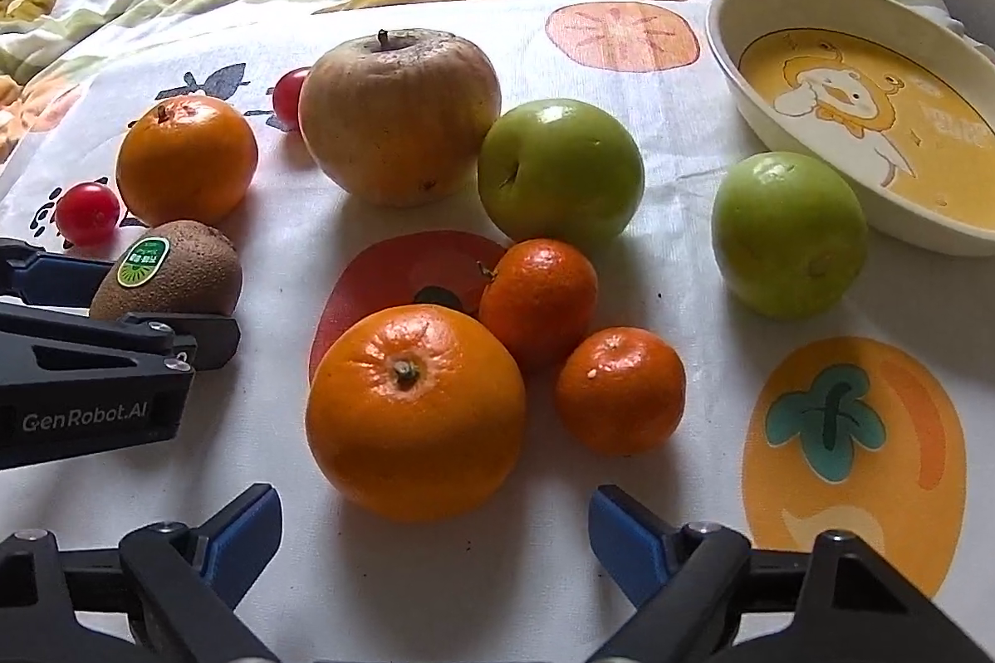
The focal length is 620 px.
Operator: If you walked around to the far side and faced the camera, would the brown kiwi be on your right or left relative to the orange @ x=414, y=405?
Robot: Right.
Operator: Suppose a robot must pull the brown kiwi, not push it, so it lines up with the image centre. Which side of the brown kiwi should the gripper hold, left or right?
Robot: Right.
